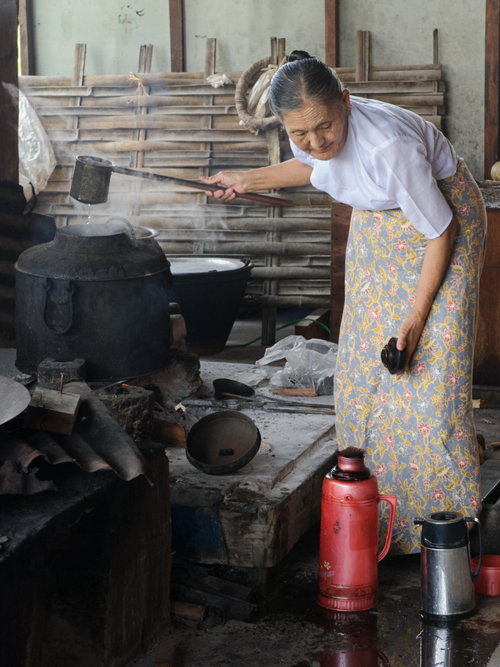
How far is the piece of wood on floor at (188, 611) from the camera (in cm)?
294.1
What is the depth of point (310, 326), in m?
6.164
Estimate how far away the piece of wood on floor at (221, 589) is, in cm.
306.8
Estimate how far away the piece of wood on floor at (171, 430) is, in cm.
374.2
